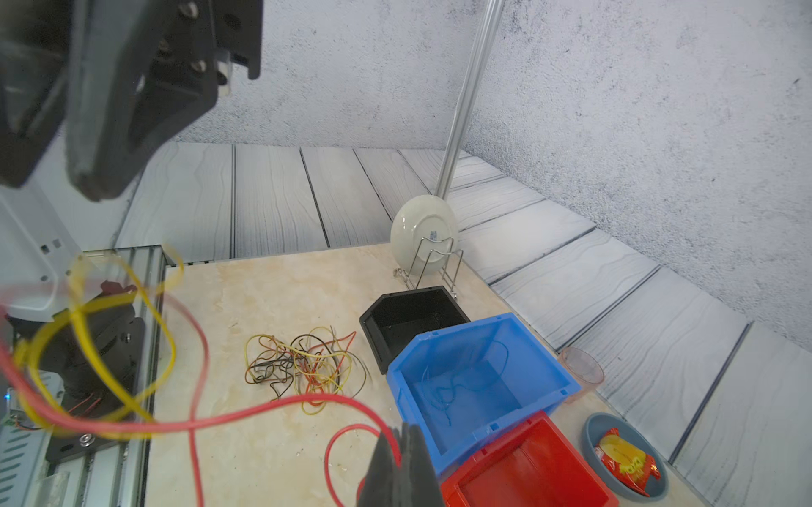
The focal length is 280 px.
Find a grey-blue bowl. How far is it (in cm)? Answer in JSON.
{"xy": [602, 421], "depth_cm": 46.7}
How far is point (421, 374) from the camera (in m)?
0.475
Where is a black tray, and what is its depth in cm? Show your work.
Location: (404, 314)
Edges: (369, 343), (449, 293)
Apparent span = √((449 - 369)² + (343 - 293)²) = 94 px
Actual span ≈ 18.2 cm
Distance = focal length · actual span / apparent span = 280 · 18.2 / 94 = 54.2 cm
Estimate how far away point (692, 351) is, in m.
0.444
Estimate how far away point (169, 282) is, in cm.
54.2
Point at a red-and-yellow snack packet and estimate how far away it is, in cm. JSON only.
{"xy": [627, 462], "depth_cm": 40.9}
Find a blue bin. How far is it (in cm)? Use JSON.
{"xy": [475, 375], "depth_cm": 51.8}
